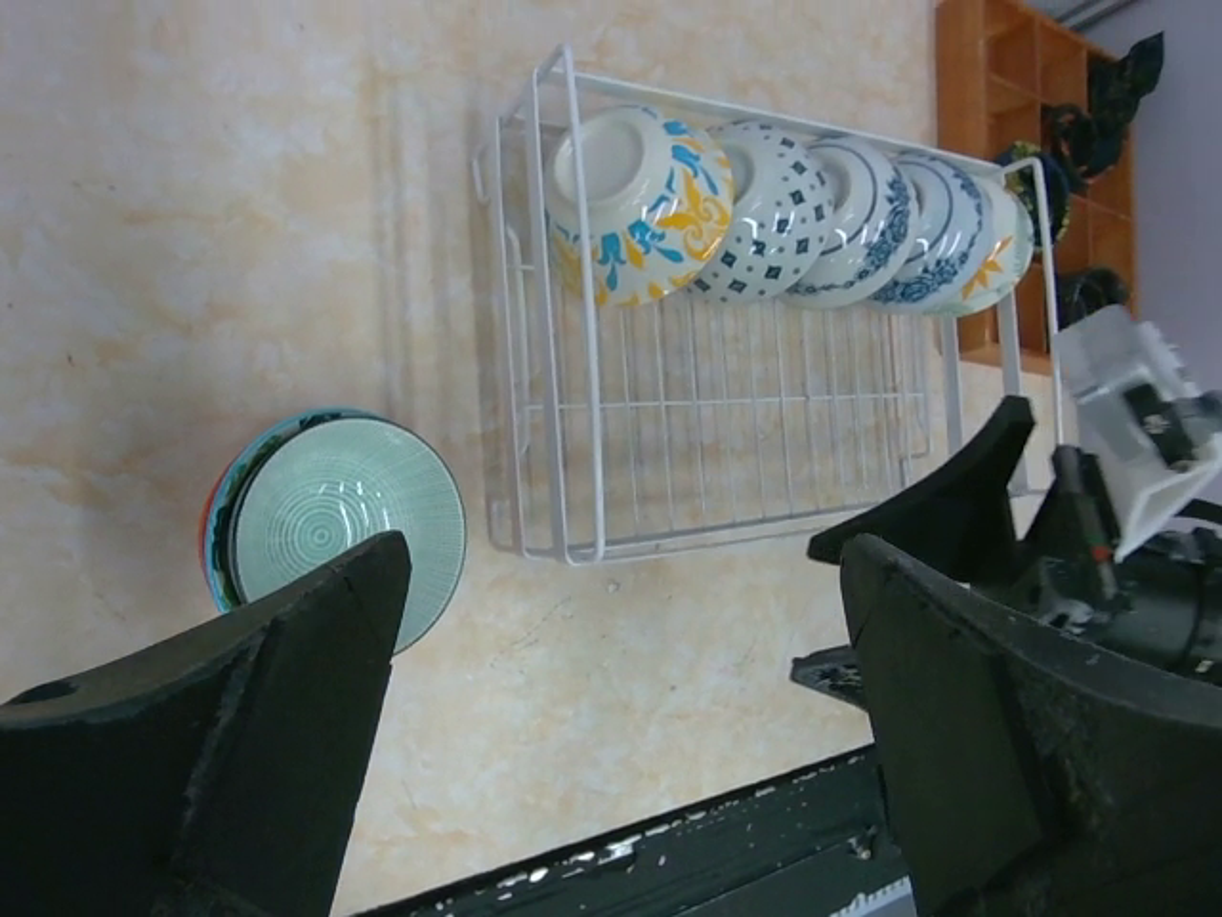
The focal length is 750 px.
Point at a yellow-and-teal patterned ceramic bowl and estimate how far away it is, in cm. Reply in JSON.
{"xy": [659, 182], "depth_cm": 38.5}
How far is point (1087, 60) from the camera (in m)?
0.766
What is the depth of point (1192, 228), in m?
0.762
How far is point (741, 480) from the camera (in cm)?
57.5
